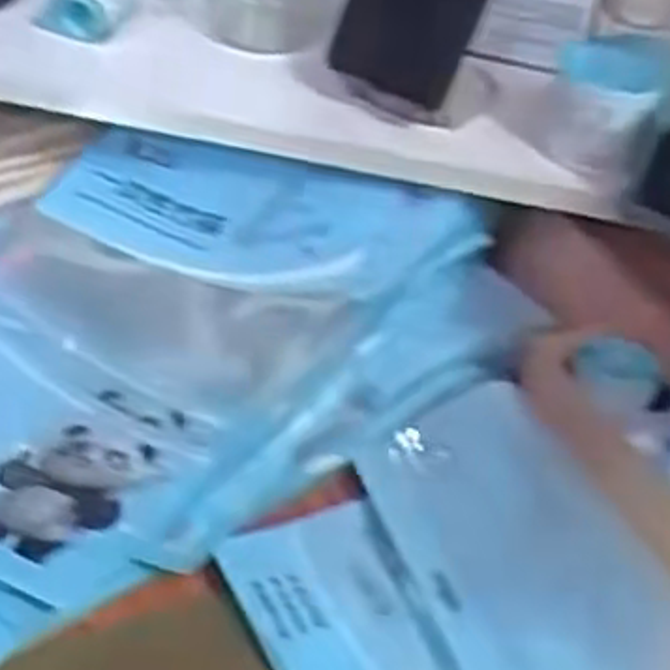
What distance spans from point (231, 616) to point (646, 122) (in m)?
0.331

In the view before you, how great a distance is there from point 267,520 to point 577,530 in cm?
15.1

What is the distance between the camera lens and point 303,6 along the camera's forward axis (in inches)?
33.34

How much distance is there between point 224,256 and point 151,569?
20.9 centimetres

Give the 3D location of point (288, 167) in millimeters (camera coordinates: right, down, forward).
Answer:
(-28, -98, 709)

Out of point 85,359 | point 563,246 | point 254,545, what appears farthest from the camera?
point 563,246

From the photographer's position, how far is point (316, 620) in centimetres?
58.1

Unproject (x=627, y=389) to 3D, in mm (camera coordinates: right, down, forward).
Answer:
(155, 29, 656)

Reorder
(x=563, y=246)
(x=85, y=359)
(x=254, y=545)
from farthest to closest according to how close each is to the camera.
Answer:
(x=563, y=246) > (x=85, y=359) > (x=254, y=545)

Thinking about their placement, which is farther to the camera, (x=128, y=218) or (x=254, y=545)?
(x=128, y=218)

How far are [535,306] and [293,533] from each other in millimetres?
230

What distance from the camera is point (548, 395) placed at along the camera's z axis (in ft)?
2.139

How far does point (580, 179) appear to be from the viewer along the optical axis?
26.73 inches

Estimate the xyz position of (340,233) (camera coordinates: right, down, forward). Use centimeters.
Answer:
(0.3, -5.8, 69.6)

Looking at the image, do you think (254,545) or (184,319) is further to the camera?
(184,319)

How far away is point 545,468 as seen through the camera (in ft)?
2.044

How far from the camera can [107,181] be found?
2.435 feet

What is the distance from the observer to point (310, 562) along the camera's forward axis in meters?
0.601

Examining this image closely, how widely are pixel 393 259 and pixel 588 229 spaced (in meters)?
0.112

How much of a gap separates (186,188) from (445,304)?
17.0 cm

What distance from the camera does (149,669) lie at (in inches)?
21.66

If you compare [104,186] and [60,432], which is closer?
[60,432]

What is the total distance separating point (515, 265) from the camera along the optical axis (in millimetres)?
752
